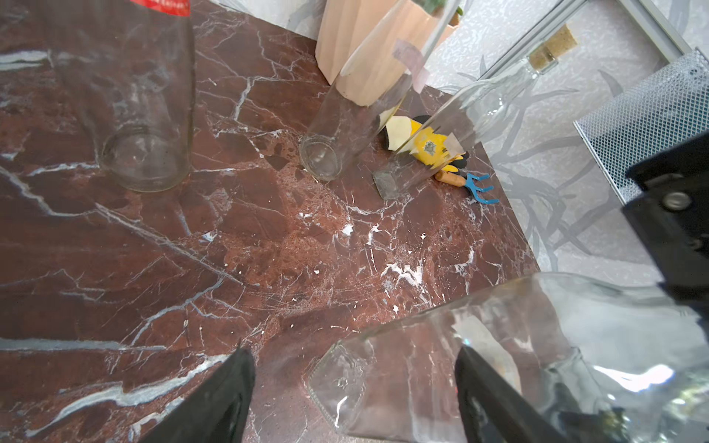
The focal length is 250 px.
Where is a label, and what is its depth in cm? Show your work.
Position in the image: (407, 52)
Edge pixels: (397, 39), (425, 83)
Size in the image = √((425 − 397)² + (83 − 39)²) = 52 px
Real size ≈ 4.7 cm
Distance = focal length × real size ÷ size in the image = 250 × 4.7 ÷ 52 = 22.6 cm
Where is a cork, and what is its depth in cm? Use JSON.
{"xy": [559, 43], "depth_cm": 23.6}
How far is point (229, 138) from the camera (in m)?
0.312
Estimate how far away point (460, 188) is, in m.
0.578
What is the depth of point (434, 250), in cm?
44.7
